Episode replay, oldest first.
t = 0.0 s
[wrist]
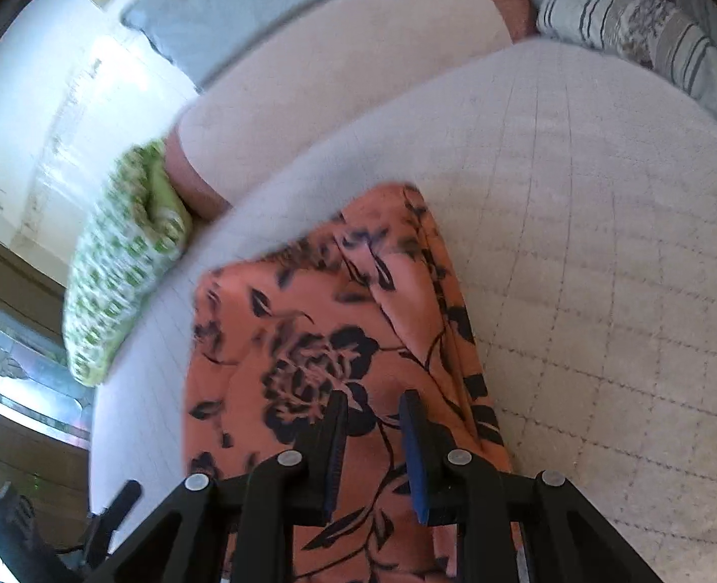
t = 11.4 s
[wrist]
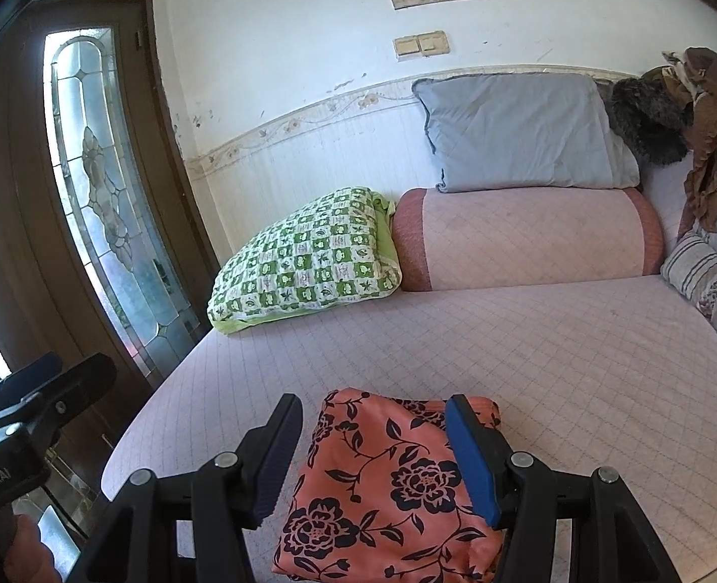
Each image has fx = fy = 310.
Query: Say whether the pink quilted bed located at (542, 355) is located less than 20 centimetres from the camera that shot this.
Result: no
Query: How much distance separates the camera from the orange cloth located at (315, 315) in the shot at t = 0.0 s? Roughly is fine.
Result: approx. 18 centimetres
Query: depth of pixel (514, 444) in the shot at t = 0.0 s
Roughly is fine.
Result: approx. 13 centimetres
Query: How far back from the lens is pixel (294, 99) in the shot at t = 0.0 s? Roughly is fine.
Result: approx. 44 centimetres
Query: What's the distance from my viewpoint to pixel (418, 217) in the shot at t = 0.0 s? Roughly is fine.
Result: approx. 20 centimetres
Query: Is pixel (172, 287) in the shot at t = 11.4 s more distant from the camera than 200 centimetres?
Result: no
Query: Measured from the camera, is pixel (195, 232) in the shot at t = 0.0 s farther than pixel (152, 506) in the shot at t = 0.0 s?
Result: yes
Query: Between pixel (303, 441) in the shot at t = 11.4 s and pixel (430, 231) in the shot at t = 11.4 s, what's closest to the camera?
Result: pixel (303, 441) in the shot at t = 11.4 s
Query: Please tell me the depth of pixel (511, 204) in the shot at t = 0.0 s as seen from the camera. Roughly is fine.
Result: approx. 21 centimetres
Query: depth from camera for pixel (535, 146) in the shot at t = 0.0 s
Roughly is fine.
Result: approx. 22 centimetres
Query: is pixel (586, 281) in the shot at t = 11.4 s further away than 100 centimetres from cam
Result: no
